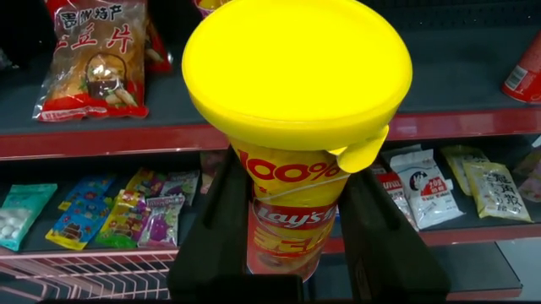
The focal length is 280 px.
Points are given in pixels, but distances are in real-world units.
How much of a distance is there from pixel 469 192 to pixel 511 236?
15.3 cm

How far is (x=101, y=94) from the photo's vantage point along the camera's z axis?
1.395 feet

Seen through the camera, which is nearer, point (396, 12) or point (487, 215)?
point (396, 12)

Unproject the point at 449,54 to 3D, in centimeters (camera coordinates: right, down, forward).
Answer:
(35.8, -21.0, 54.7)

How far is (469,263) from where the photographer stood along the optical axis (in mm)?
1107

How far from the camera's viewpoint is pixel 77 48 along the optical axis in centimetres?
44.1

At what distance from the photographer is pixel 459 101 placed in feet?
1.411

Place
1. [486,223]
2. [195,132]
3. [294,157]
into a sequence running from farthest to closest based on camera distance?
[486,223]
[195,132]
[294,157]

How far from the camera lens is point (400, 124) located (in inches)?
16.50

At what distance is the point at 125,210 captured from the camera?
31.05 inches

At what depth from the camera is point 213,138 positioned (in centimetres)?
42.2

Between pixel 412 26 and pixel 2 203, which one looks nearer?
pixel 412 26

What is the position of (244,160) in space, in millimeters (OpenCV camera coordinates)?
(-8, 1, 86)

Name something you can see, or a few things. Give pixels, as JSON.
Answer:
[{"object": "yellow lid", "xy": [295, 76]}]

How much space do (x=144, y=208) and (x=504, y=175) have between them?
107.4 cm

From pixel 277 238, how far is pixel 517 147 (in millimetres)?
1151

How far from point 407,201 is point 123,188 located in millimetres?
859

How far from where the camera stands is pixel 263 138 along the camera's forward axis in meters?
0.066
